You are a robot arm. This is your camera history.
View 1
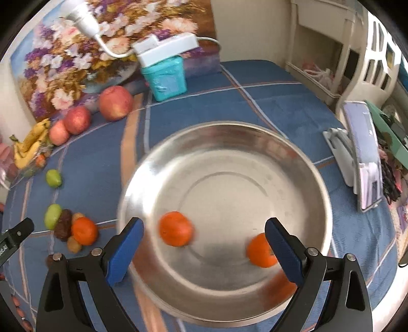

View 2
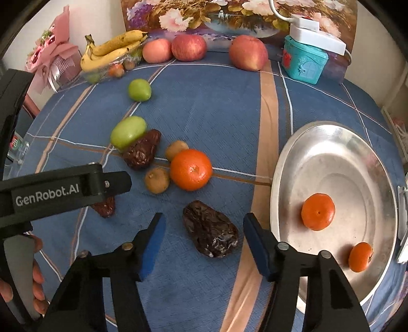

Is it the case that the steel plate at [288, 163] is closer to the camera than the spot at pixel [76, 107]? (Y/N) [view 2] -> Y
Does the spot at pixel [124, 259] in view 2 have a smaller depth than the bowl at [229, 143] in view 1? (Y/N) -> Y
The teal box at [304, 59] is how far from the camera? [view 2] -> 184 millimetres
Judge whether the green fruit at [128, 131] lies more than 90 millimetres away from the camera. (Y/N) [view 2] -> Y
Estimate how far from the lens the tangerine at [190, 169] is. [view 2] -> 139 millimetres
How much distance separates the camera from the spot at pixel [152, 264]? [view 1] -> 143 millimetres
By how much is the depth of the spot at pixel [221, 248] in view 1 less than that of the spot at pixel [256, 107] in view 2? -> 37 millimetres
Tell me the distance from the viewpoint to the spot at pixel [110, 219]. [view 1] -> 184 millimetres
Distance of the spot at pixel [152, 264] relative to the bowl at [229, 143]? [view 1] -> 179 millimetres
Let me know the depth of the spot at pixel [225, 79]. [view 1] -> 319 millimetres
